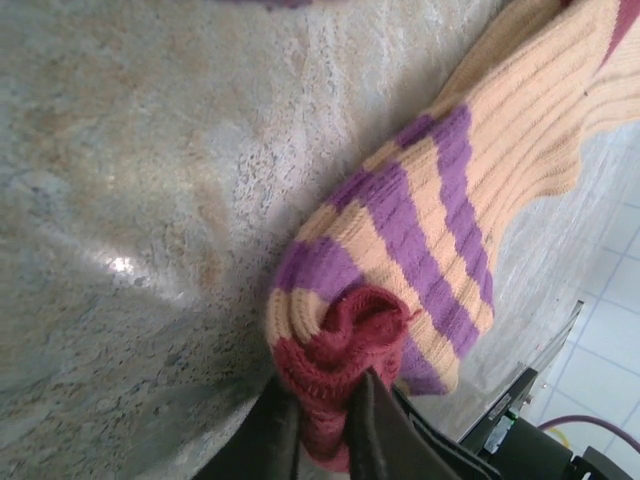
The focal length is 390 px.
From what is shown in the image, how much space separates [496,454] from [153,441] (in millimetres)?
361

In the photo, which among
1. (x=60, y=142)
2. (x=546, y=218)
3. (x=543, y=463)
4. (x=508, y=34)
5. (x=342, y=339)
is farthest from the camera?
(x=543, y=463)

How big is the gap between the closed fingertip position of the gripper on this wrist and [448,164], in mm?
61

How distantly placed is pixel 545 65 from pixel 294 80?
85mm

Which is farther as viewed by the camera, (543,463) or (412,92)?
(543,463)

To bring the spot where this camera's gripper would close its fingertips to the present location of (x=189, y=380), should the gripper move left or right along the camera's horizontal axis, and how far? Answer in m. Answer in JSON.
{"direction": "left", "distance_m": 0.027}

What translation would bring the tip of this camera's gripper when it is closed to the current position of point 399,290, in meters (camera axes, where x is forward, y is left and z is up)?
(0.010, -0.020, 0.020)

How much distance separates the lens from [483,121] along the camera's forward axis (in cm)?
10.3

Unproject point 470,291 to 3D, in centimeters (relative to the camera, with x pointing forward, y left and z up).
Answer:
(13.5, -5.2, -1.7)

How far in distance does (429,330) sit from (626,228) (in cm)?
54.7

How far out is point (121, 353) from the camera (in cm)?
6.5

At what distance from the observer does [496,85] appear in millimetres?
99

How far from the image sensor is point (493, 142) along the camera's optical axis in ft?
0.371

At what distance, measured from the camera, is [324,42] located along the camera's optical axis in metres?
0.069

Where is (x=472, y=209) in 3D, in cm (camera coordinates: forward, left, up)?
(12.0, -4.7, 1.0)

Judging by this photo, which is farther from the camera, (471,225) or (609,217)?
(609,217)

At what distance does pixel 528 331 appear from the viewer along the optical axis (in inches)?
13.12

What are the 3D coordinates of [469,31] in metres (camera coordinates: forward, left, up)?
(0.099, -0.038, 0.053)

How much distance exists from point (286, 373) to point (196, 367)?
0.061ft

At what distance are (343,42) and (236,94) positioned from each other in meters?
0.025

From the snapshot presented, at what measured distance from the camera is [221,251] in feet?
0.235

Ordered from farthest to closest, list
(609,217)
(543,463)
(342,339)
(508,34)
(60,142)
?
1. (609,217)
2. (543,463)
3. (508,34)
4. (342,339)
5. (60,142)

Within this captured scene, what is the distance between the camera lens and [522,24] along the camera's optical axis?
0.346 ft

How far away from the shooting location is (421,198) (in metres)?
0.097

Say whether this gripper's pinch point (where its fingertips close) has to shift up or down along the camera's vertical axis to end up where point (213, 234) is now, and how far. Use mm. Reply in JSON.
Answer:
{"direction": "up", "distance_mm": 34}

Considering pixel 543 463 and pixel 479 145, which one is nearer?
pixel 479 145

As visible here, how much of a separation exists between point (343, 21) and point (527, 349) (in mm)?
385
